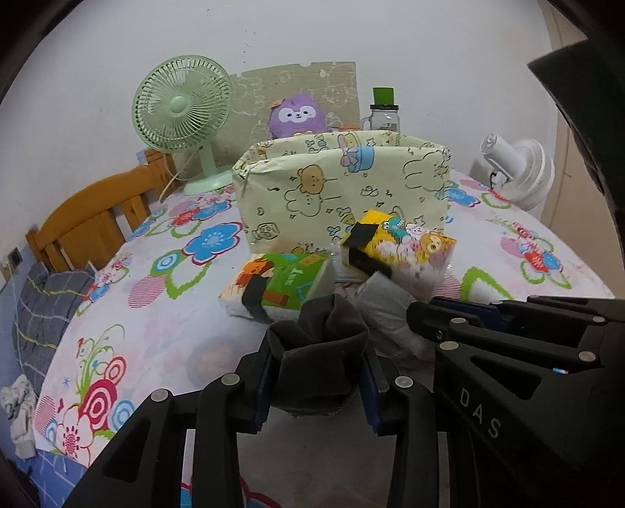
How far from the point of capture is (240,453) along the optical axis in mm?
100

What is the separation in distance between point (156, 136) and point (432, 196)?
1.632ft

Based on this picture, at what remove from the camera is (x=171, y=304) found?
7.92 inches

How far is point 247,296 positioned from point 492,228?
297 millimetres

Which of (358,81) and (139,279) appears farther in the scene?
(358,81)

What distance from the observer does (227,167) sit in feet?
1.849

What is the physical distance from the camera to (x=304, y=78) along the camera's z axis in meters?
0.493

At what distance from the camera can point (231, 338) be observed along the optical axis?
0.545 ft

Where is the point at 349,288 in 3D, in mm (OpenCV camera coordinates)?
(28, 13, 191)

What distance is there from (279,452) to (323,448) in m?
0.023

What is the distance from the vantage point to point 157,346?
163 mm

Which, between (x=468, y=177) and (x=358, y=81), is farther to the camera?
(x=358, y=81)

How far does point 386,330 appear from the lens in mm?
144

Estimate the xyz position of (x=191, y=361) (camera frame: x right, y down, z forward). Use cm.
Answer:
(-9.0, 6.5, 15.1)

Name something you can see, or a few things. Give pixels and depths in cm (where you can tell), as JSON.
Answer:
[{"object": "white fan", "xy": [520, 172]}, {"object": "green lid", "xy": [383, 96], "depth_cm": 44.0}, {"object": "green desk fan", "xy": [184, 117], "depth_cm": 33.7}, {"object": "green tissue pack", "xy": [274, 287], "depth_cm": 15.3}, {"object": "dark grey rolled sock", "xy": [318, 344], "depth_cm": 9.3}, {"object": "flowered tablecloth", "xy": [156, 332], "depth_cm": 17.5}]

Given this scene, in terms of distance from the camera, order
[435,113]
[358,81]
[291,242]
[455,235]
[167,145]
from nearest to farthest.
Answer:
[291,242]
[455,235]
[167,145]
[358,81]
[435,113]

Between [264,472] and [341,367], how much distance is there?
0.250ft

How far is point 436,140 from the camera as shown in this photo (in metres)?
0.636
